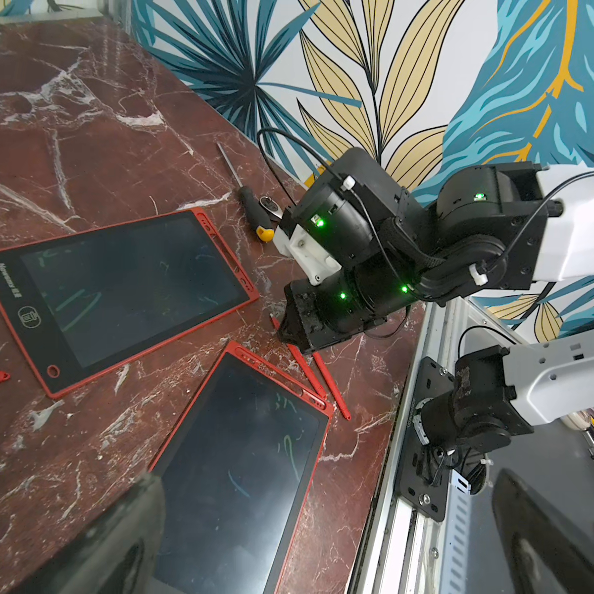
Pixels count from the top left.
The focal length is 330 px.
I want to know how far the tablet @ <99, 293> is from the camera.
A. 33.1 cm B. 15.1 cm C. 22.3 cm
A
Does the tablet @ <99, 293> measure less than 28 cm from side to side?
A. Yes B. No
A
